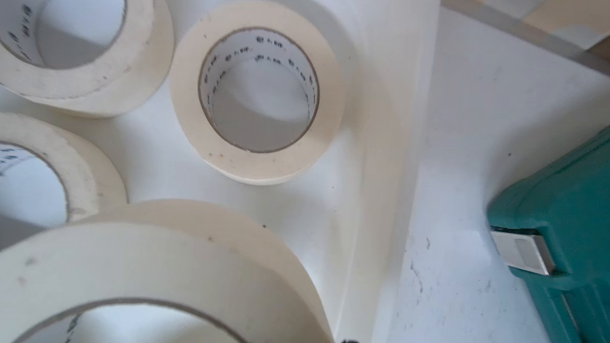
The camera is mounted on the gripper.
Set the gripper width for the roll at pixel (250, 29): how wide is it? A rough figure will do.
about 12 centimetres
